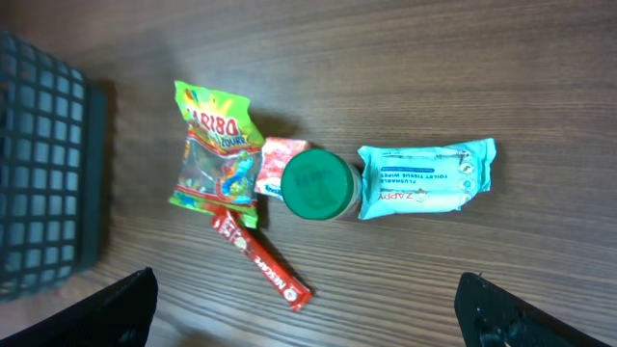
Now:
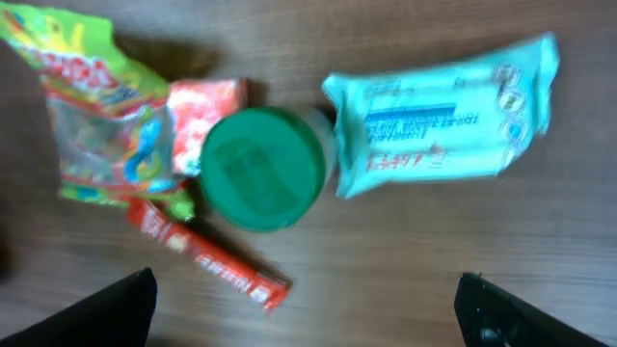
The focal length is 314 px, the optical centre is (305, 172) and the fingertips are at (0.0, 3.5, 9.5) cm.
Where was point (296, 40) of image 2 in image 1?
[346, 124]
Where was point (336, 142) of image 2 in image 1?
[362, 182]
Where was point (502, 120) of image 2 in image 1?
[461, 178]
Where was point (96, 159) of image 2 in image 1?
[206, 177]
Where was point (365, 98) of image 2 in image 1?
[382, 158]
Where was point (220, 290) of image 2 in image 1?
[260, 290]
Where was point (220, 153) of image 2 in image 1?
[294, 171]
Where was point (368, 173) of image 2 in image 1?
[379, 200]
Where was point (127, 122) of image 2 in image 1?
[230, 159]
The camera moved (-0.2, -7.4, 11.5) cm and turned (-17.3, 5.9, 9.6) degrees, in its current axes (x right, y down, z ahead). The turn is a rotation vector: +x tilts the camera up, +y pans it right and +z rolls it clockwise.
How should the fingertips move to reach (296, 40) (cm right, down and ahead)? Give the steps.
In image 1: (346, 124)
Lens distortion: small
Corrected for the turn = (346, 124) rotated by (17.3, -5.9, -9.6) degrees = (298, 16)
Shift in y = 16 - 40 = -24 px
Pixels from centre = 16 - 172 = -156 px
Depth = (focal length * move down - pixels from centre * move ahead) / shift = (314 * (-7.4) - (-156) * 11.5) / (-24) = (-2323.6 - (-1794)) / (-24) = -529.6 / (-24) = 22.1 cm
Right of the camera = (x - centre x) * depth / focal length = (296 - 305) * 22.1 / 314 = -0.6 cm
Down from the camera = (y - centre y) * depth / focal length = (40 - 172) * 22.1 / 314 = -9.3 cm
From the fingertips = (right, down, depth) - fingertips = (-0.6, -9.3, 22.1) - (0.0, 3.5, 9.5) = (-0.6, -12.8, 12.6) cm
Would closing now pinch that exact spot? no
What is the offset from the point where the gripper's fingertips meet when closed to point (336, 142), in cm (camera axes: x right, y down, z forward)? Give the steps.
In image 1: (362, 182)
Lens distortion: small
Corrected for the turn = (362, 182) rotated by (17.3, -5.9, -9.6) degrees = (323, 79)
Shift in y = 79 - 142 = -63 px
Pixels from centre = 79 - 172 = -93 px
Depth = (focal length * move down - pixels from centre * move ahead) / shift = (314 * (-7.4) - (-93) * 11.5) / (-63) = (-2323.6 - (-1069.5)) / (-63) = -1254.1 / (-63) = 19.9 cm
Right of the camera = (x - centre x) * depth / focal length = (336 - 305) * 19.9 / 314 = 2.0 cm
Down from the camera = (y - centre y) * depth / focal length = (142 - 172) * 19.9 / 314 = -1.9 cm
From the fingertips = (right, down, depth) - fingertips = (2.0, -1.9, 19.9) - (0.0, 3.5, 9.5) = (2.0, -5.4, 10.4) cm
Would closing now pinch that exact spot? no
